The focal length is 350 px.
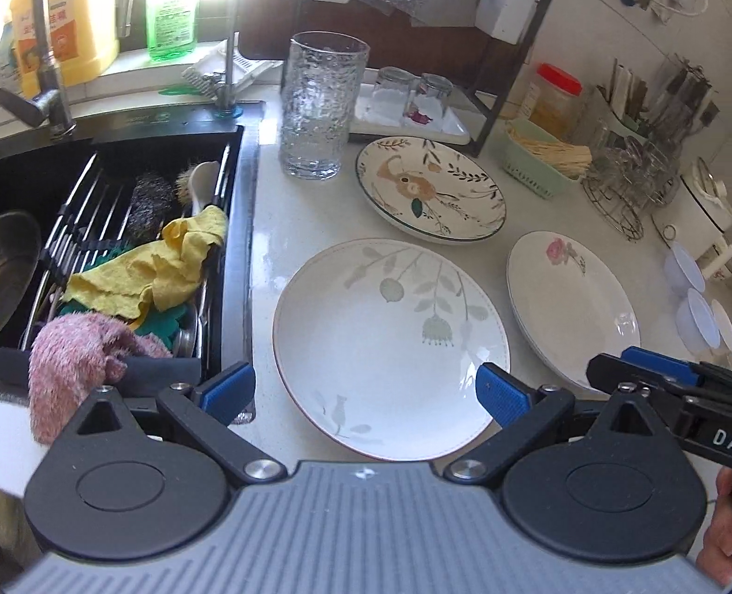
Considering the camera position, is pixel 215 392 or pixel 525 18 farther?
pixel 525 18

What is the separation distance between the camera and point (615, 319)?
34.3cm

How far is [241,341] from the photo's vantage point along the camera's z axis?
0.26 m

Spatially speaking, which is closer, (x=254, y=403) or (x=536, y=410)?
(x=536, y=410)

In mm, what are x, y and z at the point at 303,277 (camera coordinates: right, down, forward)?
(-47, -15, 265)

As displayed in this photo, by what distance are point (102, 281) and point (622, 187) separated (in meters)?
0.86

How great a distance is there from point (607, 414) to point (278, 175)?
379 millimetres

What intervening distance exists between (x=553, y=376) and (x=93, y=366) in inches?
15.26

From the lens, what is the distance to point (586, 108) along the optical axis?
509 millimetres

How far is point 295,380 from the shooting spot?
221mm

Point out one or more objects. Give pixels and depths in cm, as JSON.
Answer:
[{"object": "leaf-print plate", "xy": [390, 346], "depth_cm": 28.4}, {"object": "black sink", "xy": [134, 145], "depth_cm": 37.5}]

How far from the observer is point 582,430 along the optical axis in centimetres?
8.4

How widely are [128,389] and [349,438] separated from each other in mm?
166

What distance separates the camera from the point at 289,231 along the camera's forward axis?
1.082 ft

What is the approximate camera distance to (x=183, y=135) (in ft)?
1.27

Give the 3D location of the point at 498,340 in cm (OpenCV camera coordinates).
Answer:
(10.9, 3.7, 27.4)

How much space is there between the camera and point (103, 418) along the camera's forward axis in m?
0.07

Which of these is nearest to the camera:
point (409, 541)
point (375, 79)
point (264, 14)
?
point (409, 541)
